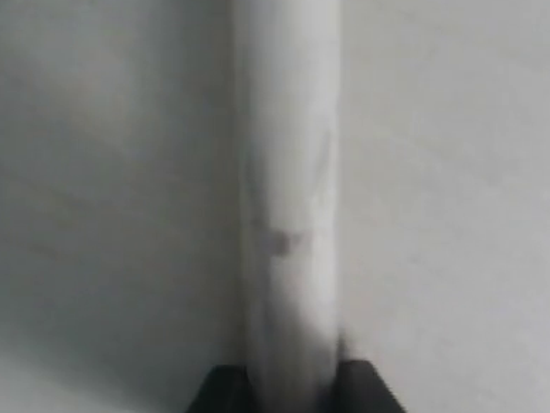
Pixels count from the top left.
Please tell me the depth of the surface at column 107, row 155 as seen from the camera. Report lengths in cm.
11.4 centimetres

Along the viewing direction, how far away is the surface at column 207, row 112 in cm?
11.1 centimetres

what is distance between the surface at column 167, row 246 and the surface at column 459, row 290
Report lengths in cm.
5.1 centimetres

